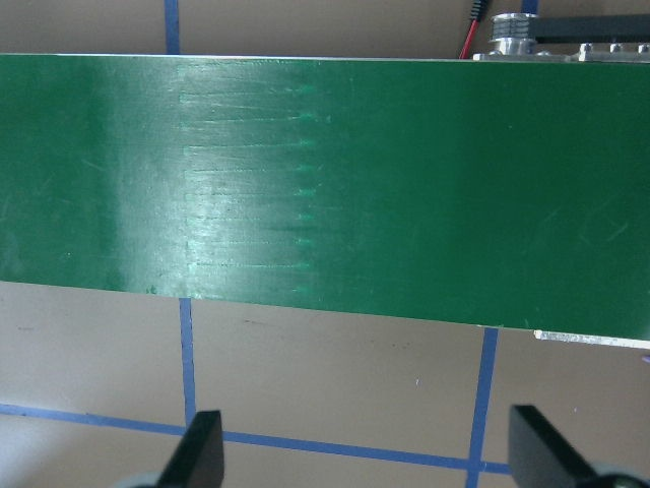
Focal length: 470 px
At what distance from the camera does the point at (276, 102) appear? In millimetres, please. Around 268 mm.
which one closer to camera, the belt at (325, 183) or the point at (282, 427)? Looks like the belt at (325, 183).
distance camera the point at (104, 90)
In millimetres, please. The depth is 281 mm.
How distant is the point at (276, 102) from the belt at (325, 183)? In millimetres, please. I get 54 mm.
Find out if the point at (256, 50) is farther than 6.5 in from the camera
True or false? true
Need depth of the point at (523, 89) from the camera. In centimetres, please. Its depth is about 24.6 cm.
